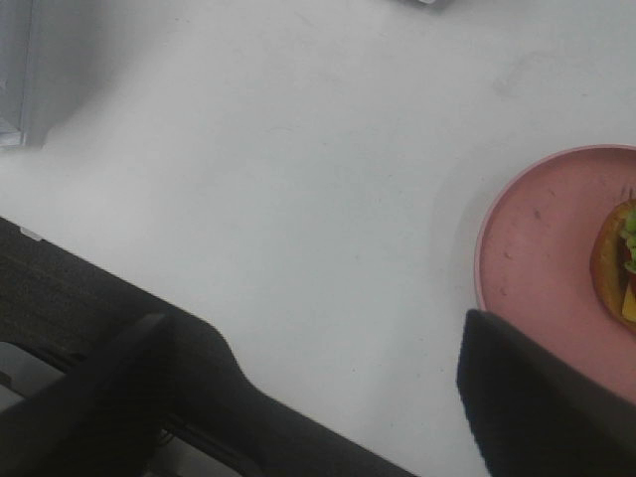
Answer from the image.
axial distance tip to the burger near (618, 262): 20.0 centimeters.
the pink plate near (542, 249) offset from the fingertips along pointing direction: 23.2 centimeters.
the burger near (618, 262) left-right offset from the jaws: Right: 20.7 centimeters.
